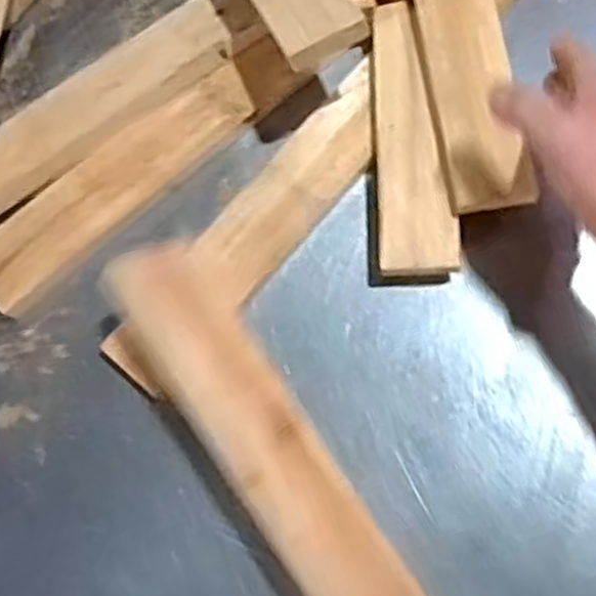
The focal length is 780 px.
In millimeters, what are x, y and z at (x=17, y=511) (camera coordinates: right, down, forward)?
(-200, 159, 616)

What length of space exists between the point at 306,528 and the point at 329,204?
260 mm

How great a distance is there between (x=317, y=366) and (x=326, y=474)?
112 mm

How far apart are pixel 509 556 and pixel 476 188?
0.891ft

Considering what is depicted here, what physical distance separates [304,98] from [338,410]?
25.6 cm

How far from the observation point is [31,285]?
644mm

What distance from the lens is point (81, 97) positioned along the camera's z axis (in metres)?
0.65

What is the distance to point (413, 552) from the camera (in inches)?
21.80

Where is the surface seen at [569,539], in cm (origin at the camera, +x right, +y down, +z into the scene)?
(20.2, 17.9, 54.6)

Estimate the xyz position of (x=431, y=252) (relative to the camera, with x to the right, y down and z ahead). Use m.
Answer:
(0.102, -0.034, 0.570)

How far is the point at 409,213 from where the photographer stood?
579 mm

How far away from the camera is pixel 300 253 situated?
621mm

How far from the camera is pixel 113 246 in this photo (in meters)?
0.64

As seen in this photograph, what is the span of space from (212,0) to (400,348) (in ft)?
1.06

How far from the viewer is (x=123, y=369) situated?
598 millimetres

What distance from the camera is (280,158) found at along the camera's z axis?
24.66 inches

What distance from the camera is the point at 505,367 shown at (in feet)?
1.89

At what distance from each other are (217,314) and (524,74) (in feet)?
1.09
